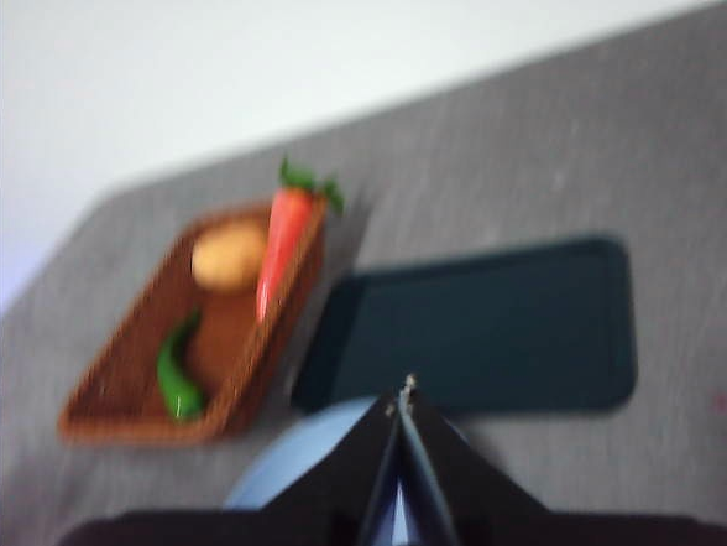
> From the jaws, how far left or right is the tray located at (490, 325)? Measure in m.
Right 0.069 metres.
> In the approach direction, what's the distance between the fingertips and the tray located at (490, 325)? Measure in m.
About 0.289 metres.
